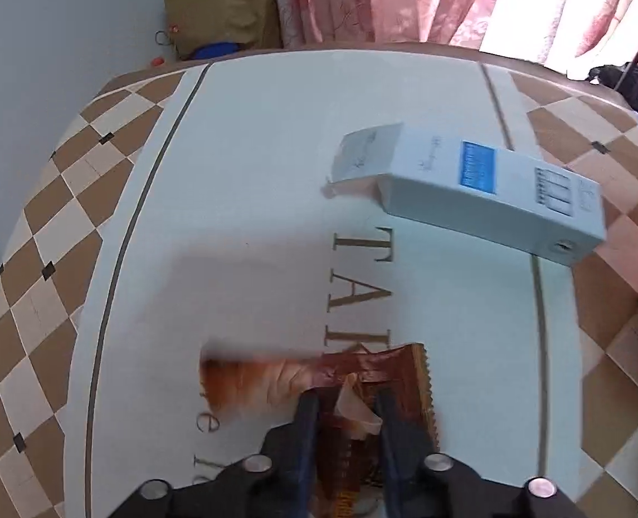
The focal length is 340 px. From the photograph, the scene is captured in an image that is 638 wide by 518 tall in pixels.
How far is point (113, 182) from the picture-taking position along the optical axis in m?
0.205

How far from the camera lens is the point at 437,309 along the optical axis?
0.464ft

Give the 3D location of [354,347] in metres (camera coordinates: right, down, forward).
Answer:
(0.015, 0.037, 0.138)

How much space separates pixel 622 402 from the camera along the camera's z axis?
10.7 cm

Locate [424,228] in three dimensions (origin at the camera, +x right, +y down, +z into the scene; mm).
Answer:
(50, -15, 160)

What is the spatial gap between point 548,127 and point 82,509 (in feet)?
1.223

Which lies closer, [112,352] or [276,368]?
[276,368]

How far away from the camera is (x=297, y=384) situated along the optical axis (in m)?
0.119

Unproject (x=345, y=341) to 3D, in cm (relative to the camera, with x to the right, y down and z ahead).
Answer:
(1.1, 3.5, 14.0)

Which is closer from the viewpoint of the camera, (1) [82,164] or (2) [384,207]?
(2) [384,207]

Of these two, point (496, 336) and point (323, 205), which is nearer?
point (496, 336)

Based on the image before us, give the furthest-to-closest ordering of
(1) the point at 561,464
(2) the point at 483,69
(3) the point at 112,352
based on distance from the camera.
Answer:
(2) the point at 483,69
(3) the point at 112,352
(1) the point at 561,464

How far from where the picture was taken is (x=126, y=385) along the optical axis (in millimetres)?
142

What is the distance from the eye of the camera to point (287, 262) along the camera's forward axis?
0.160 m

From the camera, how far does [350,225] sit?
16.5cm

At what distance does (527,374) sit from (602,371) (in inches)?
1.82

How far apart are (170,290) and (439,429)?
14.1 cm

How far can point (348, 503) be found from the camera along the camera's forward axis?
0.091 m

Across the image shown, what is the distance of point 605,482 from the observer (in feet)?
0.300

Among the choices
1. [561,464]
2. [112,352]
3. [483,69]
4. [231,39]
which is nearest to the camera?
[561,464]

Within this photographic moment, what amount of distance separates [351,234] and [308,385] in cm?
7.5

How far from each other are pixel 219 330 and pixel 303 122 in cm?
13.3
